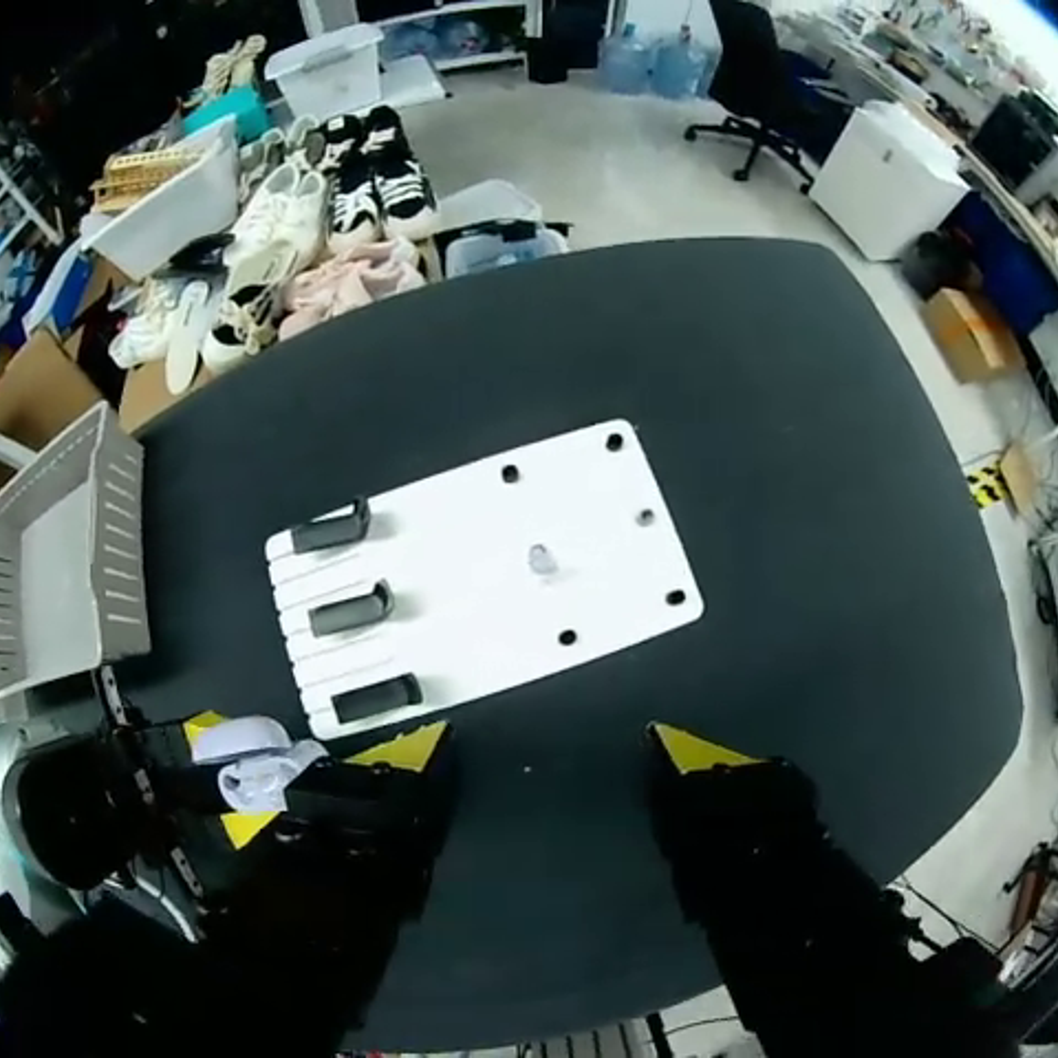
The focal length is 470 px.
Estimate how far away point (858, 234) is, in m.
1.345
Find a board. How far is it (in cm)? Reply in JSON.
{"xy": [587, 620], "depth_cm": 31.5}
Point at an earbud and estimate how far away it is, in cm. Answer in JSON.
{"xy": [543, 563], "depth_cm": 29.5}
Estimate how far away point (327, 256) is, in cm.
66.0
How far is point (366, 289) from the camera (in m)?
0.562
